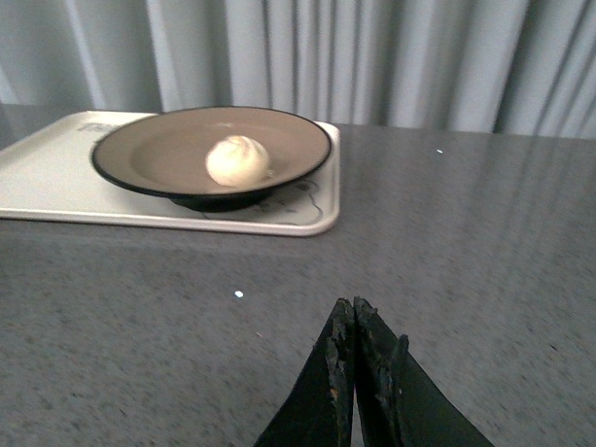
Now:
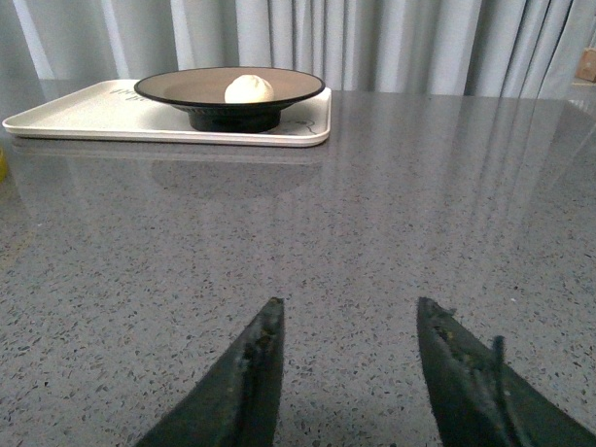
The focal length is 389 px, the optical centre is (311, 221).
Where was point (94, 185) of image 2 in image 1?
[29, 319]
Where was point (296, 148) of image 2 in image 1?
[295, 237]
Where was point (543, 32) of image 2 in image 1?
[593, 62]
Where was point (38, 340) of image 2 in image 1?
out of view
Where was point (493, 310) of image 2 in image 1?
out of view
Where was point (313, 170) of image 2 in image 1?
[317, 285]
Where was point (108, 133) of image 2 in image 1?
[61, 214]
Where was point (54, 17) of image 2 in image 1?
[15, 33]
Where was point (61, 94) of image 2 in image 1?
[23, 131]
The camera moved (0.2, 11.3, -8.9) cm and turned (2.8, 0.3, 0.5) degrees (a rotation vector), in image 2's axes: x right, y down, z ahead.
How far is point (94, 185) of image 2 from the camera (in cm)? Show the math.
Match in image 1: (29, 319)
Lens distortion: small
Corrected for the turn = (29, 319) rotated by (-2.8, -0.3, -0.5) degrees = (23, 342)
Parallax in y = 342 - 185 = 157 px
Pixels from centre = 342 - 221 = 121 px
Depth = (focal length * move down - pixels from centre * move ahead) / parallax = (389 * 11.3 - 121 * (-8.9)) / 157 = (4395.7 - (-1076.9)) / 157 = 5472.6 / 157 = 34.9 cm
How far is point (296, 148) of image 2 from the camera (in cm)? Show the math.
Match in image 1: (295, 237)
Lens distortion: small
Corrected for the turn = (295, 237) rotated by (-2.8, -0.3, -0.5) degrees = (293, 256)
Parallax in y = 256 - 148 = 108 px
Pixels from centre = 256 - 221 = 35 px
Depth = (focal length * move down - pixels from centre * move ahead) / parallax = (389 * 11.3 - 35 * (-8.9)) / 108 = (4395.7 - (-311.5)) / 108 = 4707.2 / 108 = 43.6 cm
